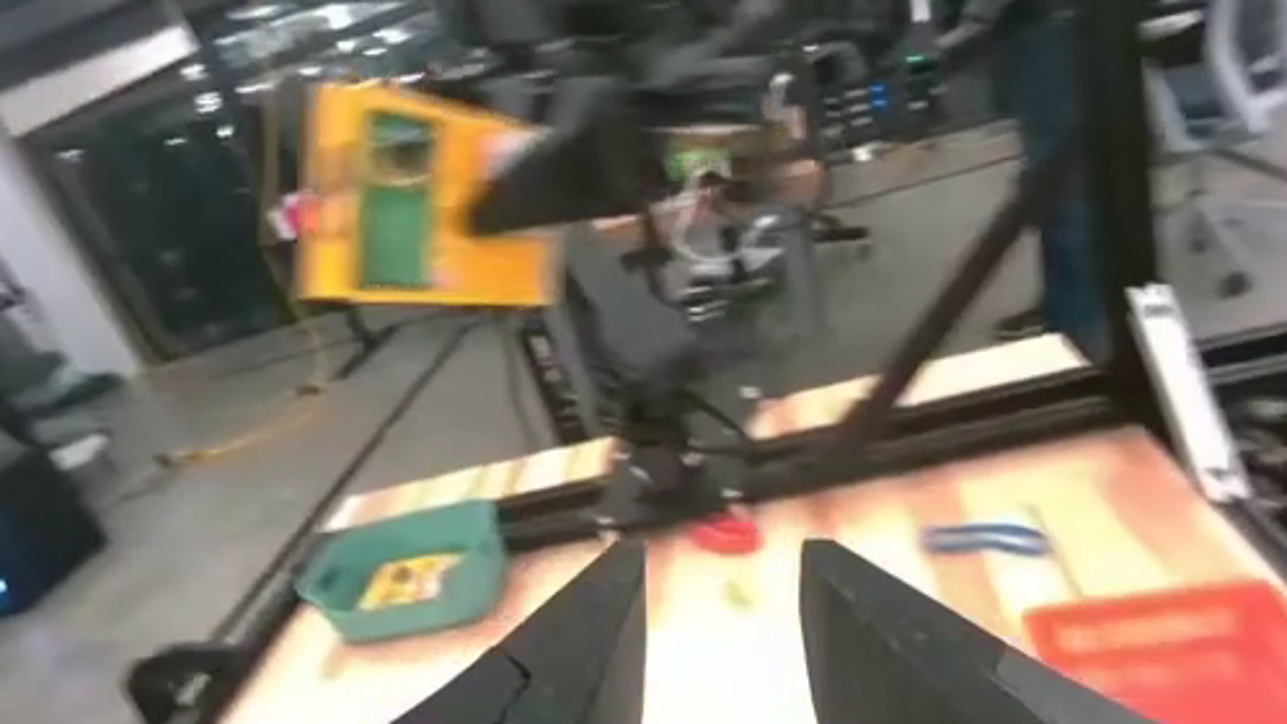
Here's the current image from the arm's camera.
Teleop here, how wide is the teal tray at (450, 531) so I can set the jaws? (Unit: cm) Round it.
About 16 cm, judging by the image.
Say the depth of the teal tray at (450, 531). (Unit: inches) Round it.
Roughly 28 in from the viewpoint.
